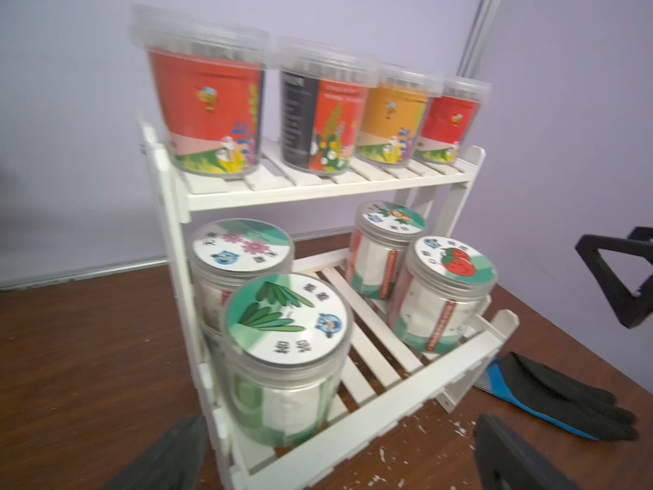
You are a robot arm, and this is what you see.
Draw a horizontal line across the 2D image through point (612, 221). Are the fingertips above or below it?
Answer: Below
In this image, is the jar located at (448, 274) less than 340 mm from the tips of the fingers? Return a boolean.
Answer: True
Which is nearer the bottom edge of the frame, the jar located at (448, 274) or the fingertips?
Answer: The fingertips
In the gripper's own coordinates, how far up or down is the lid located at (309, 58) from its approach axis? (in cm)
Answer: Up by 12 cm
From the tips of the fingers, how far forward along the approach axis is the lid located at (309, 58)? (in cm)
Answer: 12 cm
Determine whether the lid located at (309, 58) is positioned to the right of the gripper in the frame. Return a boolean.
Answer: False
